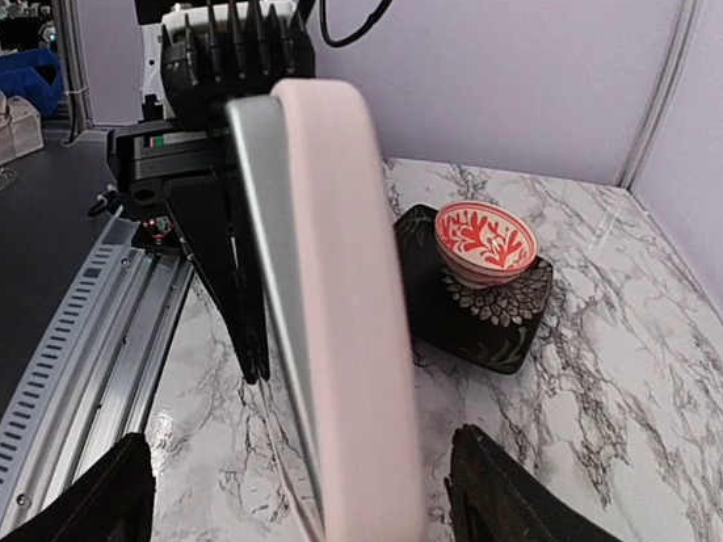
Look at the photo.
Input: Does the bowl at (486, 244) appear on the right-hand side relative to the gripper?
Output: Yes
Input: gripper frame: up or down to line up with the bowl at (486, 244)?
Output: down
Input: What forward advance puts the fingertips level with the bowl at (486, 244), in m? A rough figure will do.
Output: 0.37
